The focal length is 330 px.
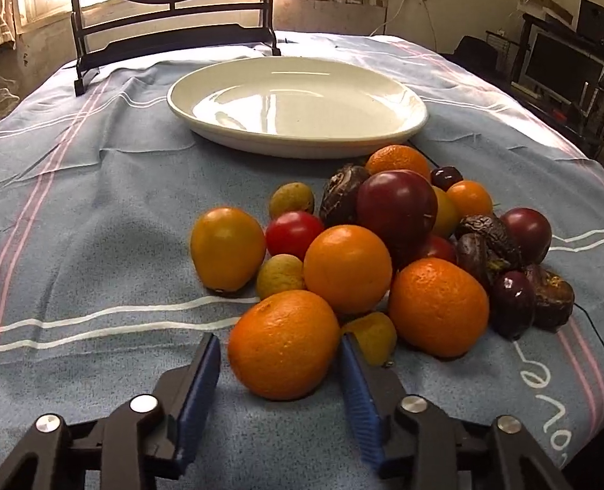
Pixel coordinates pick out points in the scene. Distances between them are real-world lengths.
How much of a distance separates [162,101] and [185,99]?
0.242ft

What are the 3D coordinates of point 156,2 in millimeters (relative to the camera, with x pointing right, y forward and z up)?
(-240, 415, 427)

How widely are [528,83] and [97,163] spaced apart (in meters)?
1.850

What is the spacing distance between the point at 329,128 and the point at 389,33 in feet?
4.098

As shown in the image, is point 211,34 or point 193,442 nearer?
point 193,442

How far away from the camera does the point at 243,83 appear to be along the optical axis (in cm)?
36.1

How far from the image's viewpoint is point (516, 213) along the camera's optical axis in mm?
184

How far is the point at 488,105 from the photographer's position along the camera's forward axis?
1.499 feet

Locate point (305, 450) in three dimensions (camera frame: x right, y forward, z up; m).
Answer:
(0.002, 0.095, -0.068)

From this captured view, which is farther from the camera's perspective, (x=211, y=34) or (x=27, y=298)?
(x=211, y=34)

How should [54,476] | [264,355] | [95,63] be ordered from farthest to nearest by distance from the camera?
[95,63] → [264,355] → [54,476]

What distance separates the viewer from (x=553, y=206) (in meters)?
0.255

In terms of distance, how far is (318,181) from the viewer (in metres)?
0.236

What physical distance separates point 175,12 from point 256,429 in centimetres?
61.8

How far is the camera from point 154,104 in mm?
338

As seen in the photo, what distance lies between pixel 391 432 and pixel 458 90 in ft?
1.915

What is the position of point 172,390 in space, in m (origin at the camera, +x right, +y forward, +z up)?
(-0.036, 0.082, -0.041)

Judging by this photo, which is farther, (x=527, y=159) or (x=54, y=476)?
(x=527, y=159)

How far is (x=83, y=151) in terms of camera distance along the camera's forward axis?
255 mm

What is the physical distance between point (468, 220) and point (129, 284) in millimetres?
194

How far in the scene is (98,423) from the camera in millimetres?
67

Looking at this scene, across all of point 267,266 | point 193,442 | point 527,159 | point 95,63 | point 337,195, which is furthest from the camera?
point 95,63

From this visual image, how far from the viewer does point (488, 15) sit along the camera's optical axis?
45.37 inches
